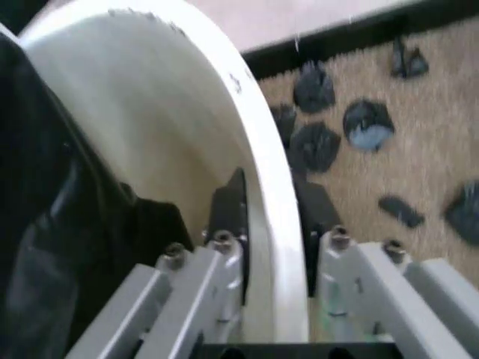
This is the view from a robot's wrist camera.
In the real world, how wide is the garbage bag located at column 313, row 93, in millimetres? Just about 62 mm.
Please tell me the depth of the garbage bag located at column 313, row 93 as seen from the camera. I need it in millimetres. I'd say 395 mm.
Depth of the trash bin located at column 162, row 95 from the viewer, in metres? 0.173 m from the camera.
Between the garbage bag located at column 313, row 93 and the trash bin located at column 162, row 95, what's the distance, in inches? approx 11.5 in
